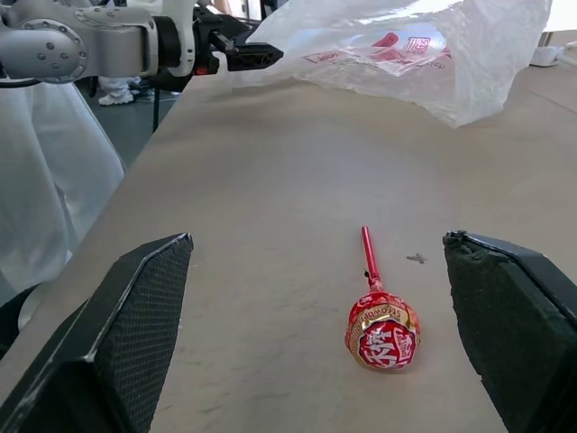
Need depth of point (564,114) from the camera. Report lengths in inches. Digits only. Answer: 12.5
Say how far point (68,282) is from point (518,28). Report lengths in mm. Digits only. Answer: 411
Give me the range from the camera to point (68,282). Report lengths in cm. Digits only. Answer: 19.2
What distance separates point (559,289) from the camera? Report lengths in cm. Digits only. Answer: 6.5
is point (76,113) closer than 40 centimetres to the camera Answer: No
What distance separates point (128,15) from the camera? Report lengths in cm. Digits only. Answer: 31.7
